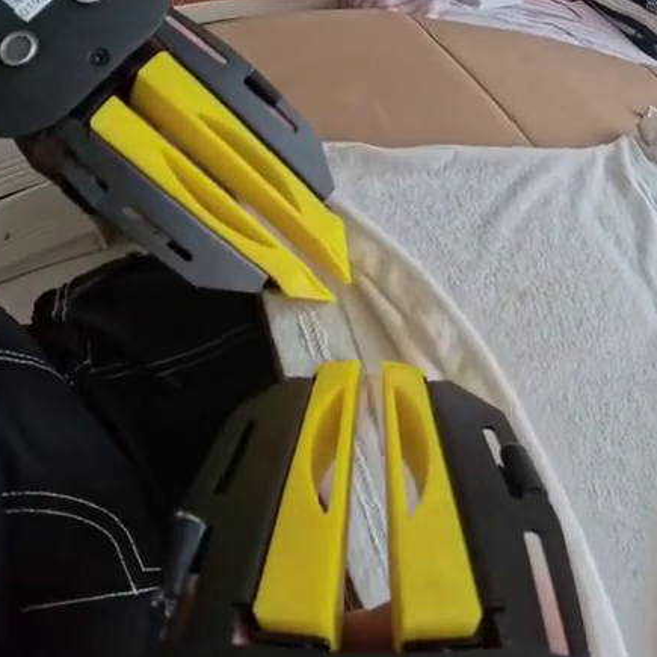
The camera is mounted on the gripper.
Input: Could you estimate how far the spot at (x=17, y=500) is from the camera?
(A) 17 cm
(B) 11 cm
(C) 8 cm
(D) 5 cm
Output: (A) 17 cm
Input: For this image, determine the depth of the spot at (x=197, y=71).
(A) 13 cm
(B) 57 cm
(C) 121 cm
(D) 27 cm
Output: (A) 13 cm
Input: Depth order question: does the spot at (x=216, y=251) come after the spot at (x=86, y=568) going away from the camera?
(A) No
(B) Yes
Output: (A) No
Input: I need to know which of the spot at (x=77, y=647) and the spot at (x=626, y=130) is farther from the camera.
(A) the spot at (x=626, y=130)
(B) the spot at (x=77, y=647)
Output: (A) the spot at (x=626, y=130)
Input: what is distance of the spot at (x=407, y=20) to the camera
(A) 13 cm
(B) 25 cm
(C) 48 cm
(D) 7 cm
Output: (C) 48 cm
